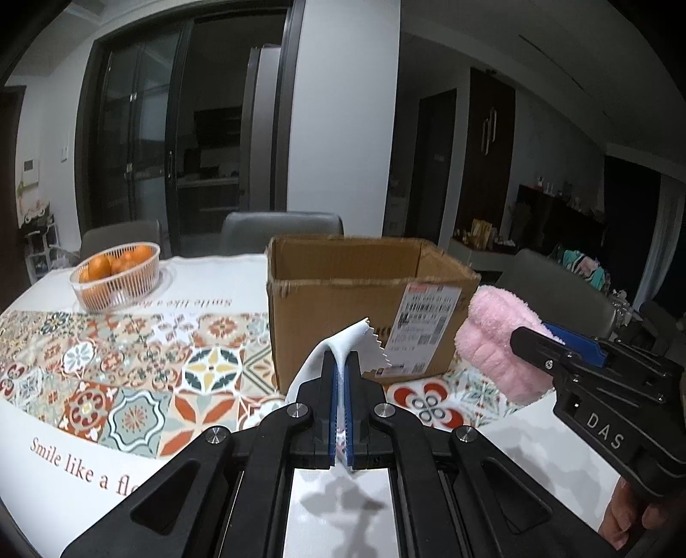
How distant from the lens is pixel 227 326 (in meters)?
0.41

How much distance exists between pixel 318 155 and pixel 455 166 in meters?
1.77

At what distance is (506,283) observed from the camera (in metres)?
0.60

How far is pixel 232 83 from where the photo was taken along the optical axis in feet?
7.75

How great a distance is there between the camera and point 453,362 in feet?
1.20

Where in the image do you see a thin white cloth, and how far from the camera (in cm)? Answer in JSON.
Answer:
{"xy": [356, 344], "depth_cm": 10.7}

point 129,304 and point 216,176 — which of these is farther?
point 216,176

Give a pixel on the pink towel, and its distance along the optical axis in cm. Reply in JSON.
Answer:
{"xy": [497, 339], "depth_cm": 14.4}

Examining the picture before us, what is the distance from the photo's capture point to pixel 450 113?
2.25m

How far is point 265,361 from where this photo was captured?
342 mm

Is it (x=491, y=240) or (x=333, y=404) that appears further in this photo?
(x=491, y=240)

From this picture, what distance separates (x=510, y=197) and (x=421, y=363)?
2.99 m

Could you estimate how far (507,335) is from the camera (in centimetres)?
13.8

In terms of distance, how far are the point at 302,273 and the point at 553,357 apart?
32.4cm

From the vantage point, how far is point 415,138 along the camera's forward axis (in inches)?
123.20

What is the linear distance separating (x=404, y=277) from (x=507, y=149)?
2.84m

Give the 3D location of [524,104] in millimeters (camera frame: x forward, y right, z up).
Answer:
(1866, 2104, 2146)

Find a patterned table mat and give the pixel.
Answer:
(107,365)

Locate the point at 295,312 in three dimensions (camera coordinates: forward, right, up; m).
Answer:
(0.237, -0.040, -0.019)

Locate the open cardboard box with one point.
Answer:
[365,313]

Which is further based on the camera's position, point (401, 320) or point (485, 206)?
point (485, 206)
